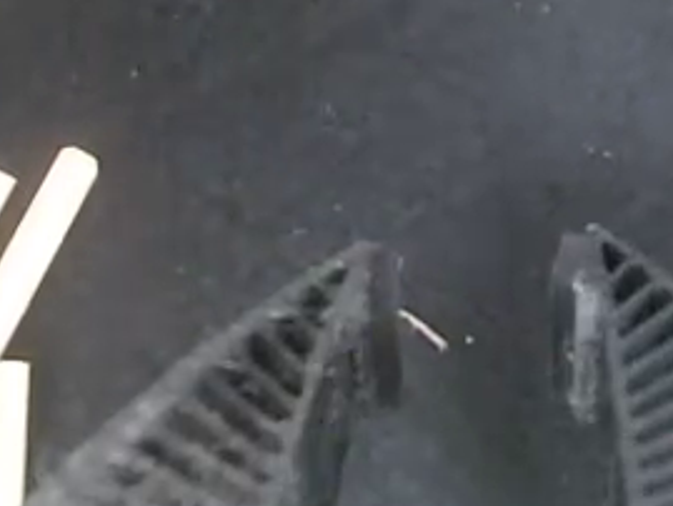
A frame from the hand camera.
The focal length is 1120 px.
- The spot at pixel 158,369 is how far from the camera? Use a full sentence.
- From where the picture was taken, the spot at pixel 158,369 is about 6.3 inches away.
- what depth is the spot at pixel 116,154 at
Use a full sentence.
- The spot at pixel 116,154 lies at roughly 6.5 inches from the camera.
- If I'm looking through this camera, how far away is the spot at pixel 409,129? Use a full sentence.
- The camera is separated from the spot at pixel 409,129 by 6.3 inches.
